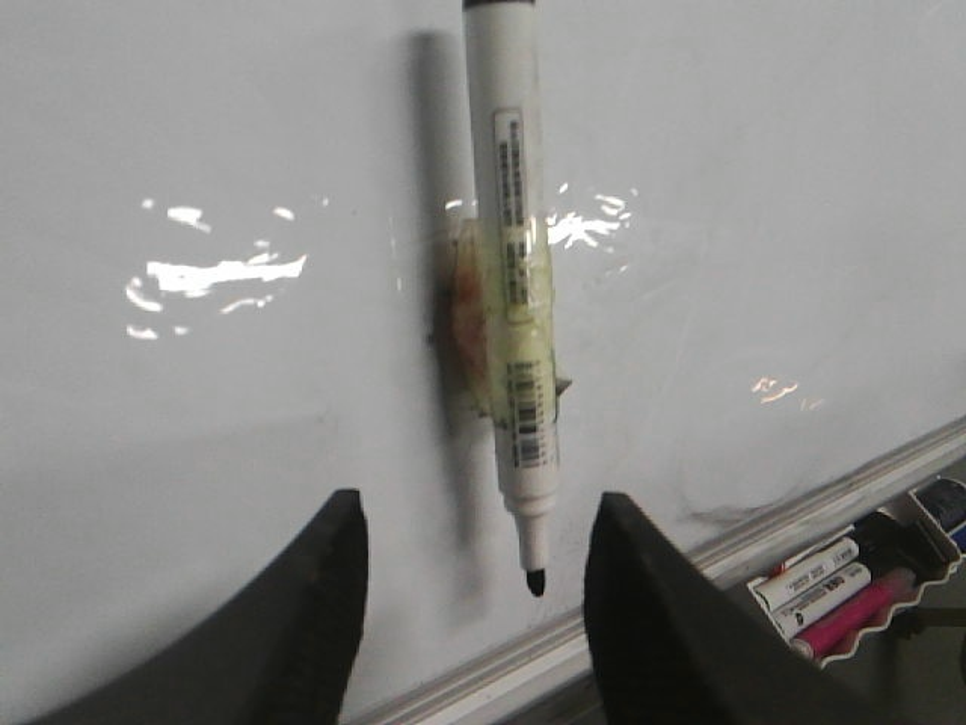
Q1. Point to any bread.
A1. I can't spot any bread.

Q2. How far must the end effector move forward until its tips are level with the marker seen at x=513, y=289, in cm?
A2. About 6.0 cm.

